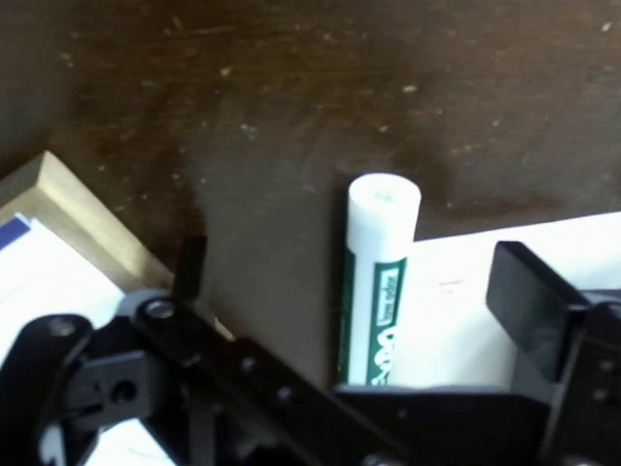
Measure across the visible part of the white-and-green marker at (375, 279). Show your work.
Physical size ≈ 1.7 cm
Edges: (343, 277), (403, 281)
Apparent size = √((403 − 343)² + (281 − 277)²) = 60 px
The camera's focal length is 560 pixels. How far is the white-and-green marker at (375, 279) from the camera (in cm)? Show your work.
Distance from the camera = focal length × physical size / apparent size = 560 × 1.7 / 60 = 15.9 cm
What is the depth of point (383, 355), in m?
0.176
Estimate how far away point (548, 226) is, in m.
0.182
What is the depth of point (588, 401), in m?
0.084
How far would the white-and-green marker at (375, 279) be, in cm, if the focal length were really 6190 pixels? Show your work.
Distance from the camera = focal length × physical size / apparent size = 6190 × 1.7 / 60 = 175.4 cm
